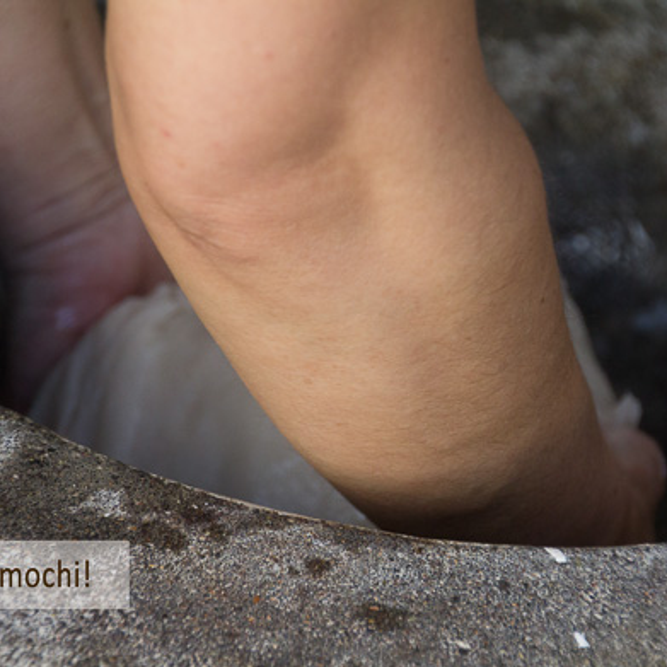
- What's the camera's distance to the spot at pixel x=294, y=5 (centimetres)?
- 40.1 cm, roughly.
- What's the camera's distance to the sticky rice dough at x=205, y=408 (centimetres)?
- 59.7 cm, roughly.
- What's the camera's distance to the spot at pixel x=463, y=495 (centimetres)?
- 49.0 cm, roughly.
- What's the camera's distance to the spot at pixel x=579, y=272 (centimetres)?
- 84.8 cm, roughly.
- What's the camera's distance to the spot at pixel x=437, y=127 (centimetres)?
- 43.2 cm, roughly.
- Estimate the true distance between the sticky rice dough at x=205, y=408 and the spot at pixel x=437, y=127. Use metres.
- My estimate is 0.209 m.
